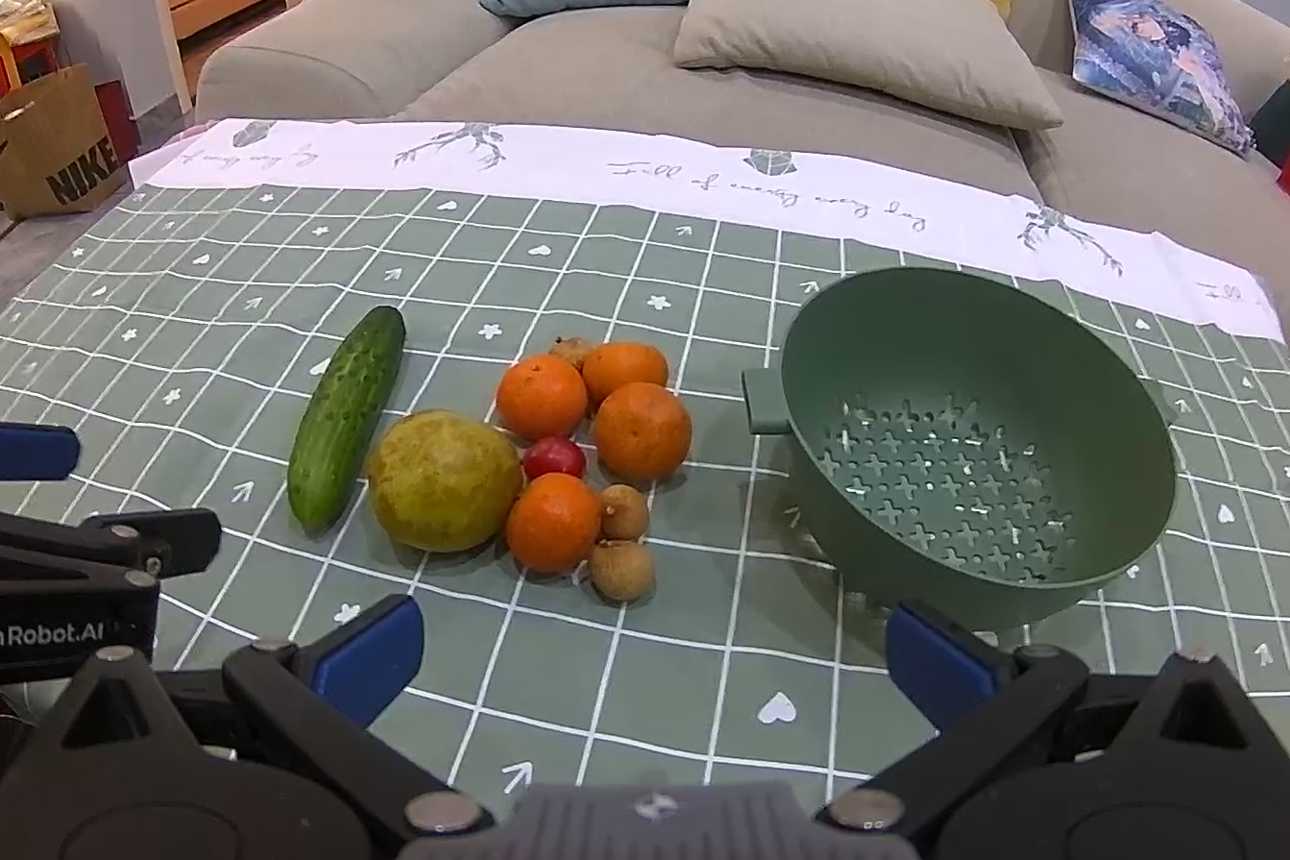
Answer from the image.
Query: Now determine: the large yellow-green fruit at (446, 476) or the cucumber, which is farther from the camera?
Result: the cucumber
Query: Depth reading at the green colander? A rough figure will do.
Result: 0.37 metres
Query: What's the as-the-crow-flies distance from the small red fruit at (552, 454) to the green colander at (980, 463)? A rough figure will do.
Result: 0.23 metres
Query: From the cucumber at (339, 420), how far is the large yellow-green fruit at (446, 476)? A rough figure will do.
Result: 0.09 metres
